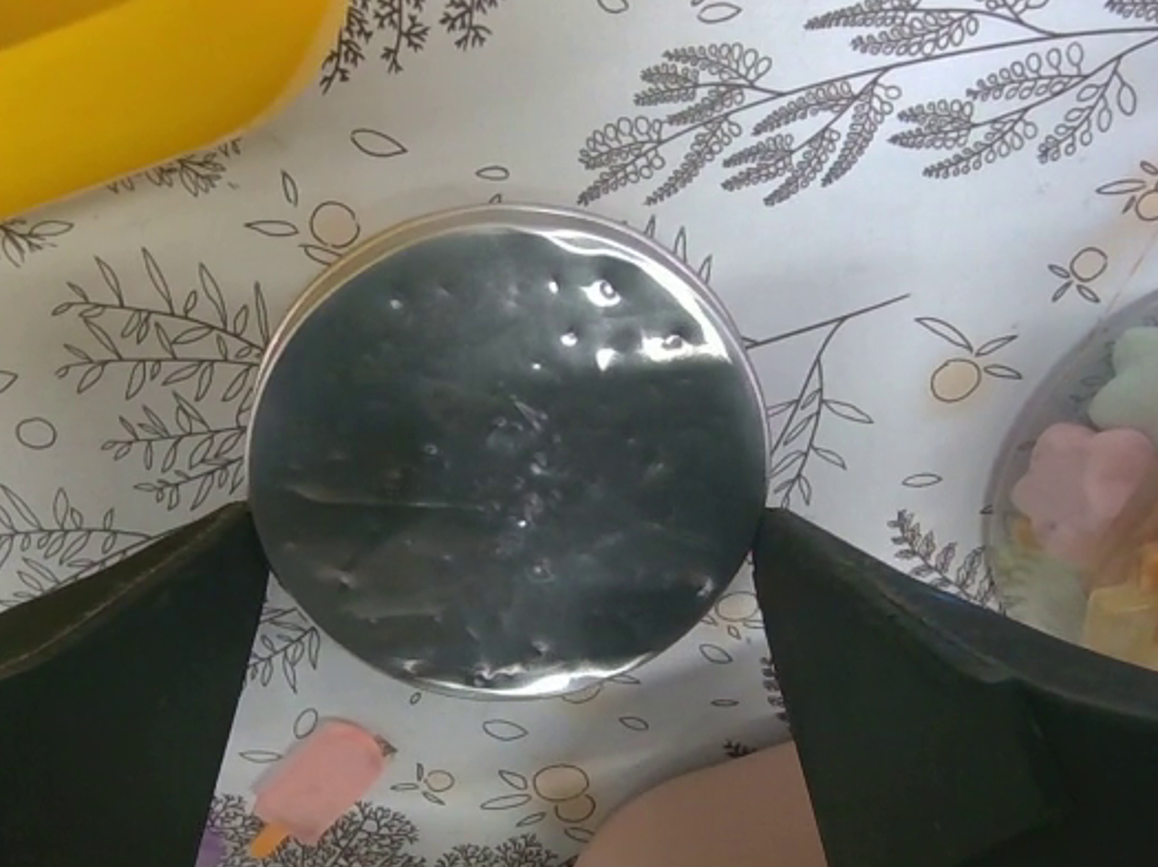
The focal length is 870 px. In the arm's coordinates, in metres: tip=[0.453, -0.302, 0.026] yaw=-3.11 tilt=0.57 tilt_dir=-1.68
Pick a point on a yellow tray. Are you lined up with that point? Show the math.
Yellow tray: at (27, 56)
Spot straight below the gripper: (508, 527)
Gap right in the picture ≈ -0.042 m
Gap up in the picture ≈ 0.070 m
Picture right, in the arm's axes = (cos(yaw), sin(yaw)) = (cos(-3.11), sin(-3.11)) = (-1.000, -0.032)
Picture up, in the arm's axes = (-sin(yaw), cos(yaw)) = (0.032, -1.000)
Move = gap right × picture right + gap up × picture up = -0.042 × (-1.000, -0.032) + 0.070 × (0.032, -1.000) = (0.044, -0.069) m
Target = tip + move = (0.453, -0.302) + (0.044, -0.069) = (0.497, -0.371) m
Distance to move = √(0.044² + (-0.069)²) = 0.082 m
Lined up (within 0.02 m)? 0.082 ≥ 0.02, so no
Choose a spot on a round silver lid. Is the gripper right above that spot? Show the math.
Round silver lid: at (506, 431)
Spot straight below the gripper: (508, 527)
Gap right in the picture ≈ -0.001 m
Gap up in the picture ≈ 0.023 m
Picture right, in the arm's axes = (cos(yaw), sin(yaw)) = (cos(-3.11), sin(-3.11)) = (-1.000, -0.032)
Picture up, in the arm's axes = (-sin(yaw), cos(yaw)) = (0.032, -1.000)
Move = gap right × picture right + gap up × picture up = -0.001 × (-1.000, -0.032) + 0.023 × (0.032, -1.000) = (0.002, -0.023) m
Target = tip + move = (0.453, -0.302) + (0.002, -0.023) = (0.455, -0.325) m
Distance to move = √(0.002² + (-0.023)²) = 0.023 m
Lined up (within 0.02 m)? 0.023 ≥ 0.02, so no
